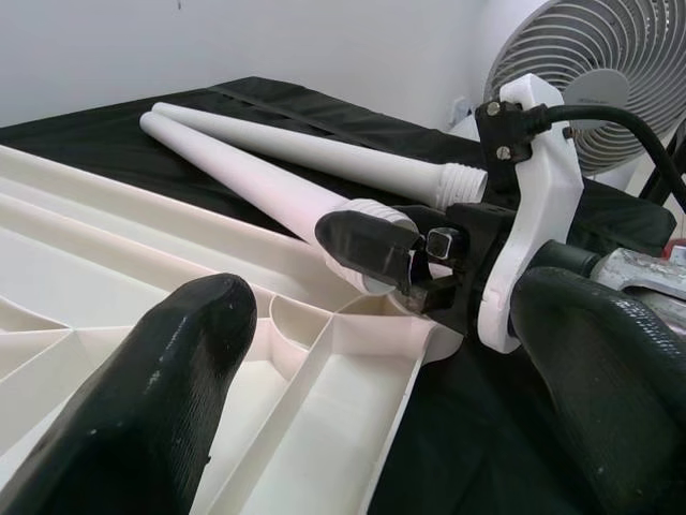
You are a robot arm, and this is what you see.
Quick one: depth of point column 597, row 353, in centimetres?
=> Roughly 7.2 centimetres from the viewpoint.
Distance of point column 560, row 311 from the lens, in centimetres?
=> 8.3 centimetres, roughly.
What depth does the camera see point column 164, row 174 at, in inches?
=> Close to 14.9 inches.
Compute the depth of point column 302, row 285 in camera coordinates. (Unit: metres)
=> It's 0.278 metres away.
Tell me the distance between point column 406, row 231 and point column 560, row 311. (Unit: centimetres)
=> Looks like 12.0 centimetres.
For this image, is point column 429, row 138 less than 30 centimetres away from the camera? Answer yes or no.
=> no
